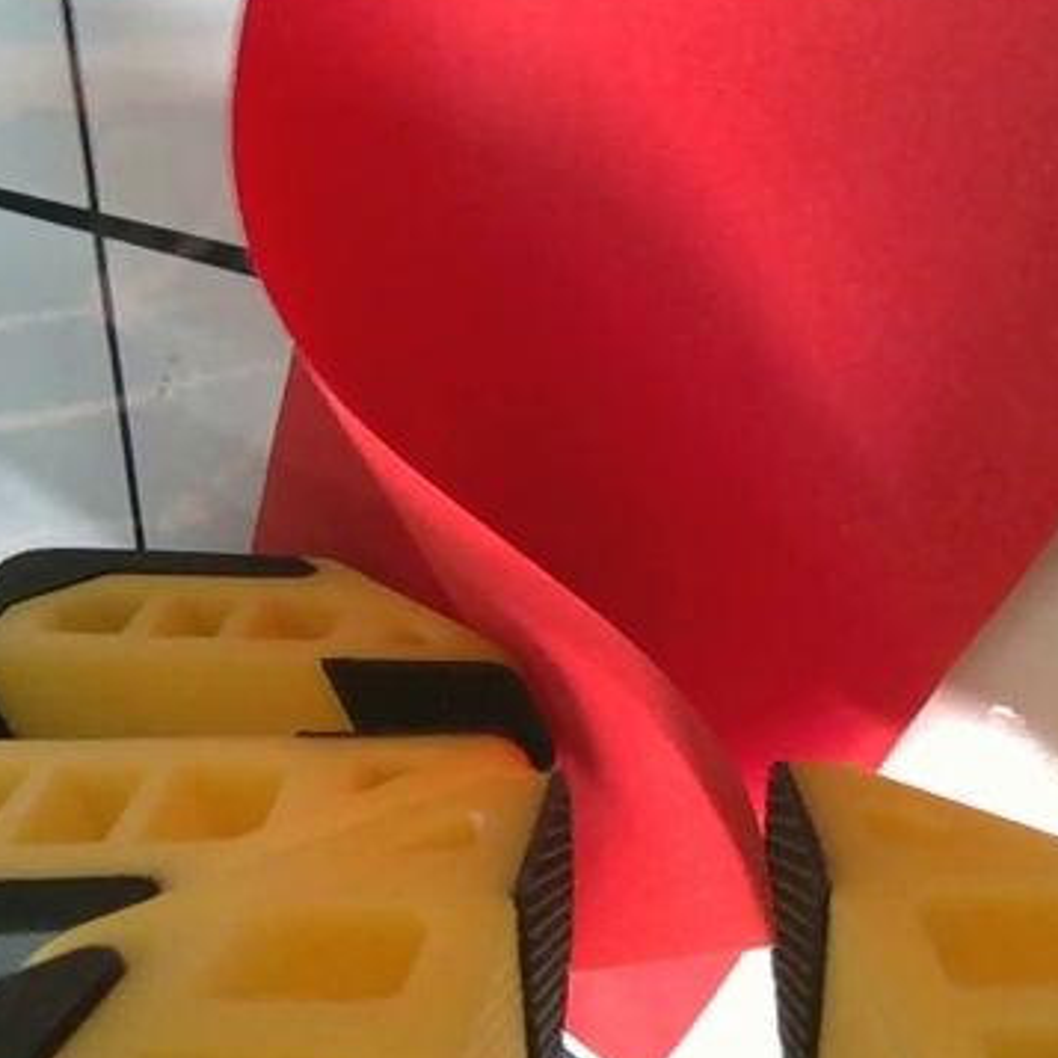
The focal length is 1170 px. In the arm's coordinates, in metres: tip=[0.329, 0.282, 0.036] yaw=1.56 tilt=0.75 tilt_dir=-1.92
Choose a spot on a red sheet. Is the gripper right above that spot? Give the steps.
Red sheet: at (786, 84)
Where the gripper would land: (840, 708)
Error right in the image ≈ -0.004 m
Error up in the image ≈ 0.057 m
Image right, in the arm's axes = (cos(yaw), sin(yaw)) = (cos(1.56), sin(1.56)) = (0.011, 1.000)
Image up, in the arm's axes = (-sin(yaw), cos(yaw)) = (-1.000, 0.011)
Move = error right × image right + error up × image up = -0.004 × (0.011, 1.000) + 0.057 × (-1.000, 0.011) = (-0.057, -0.003) m
Target = tip + move = (0.329, 0.282) + (-0.057, -0.003) = (0.272, 0.279) m
Length of the move = √((-0.057)² + (-0.003)²) = 0.057 m
Lined up (within 0.02 m)? 0.057 ≥ 0.02, so no
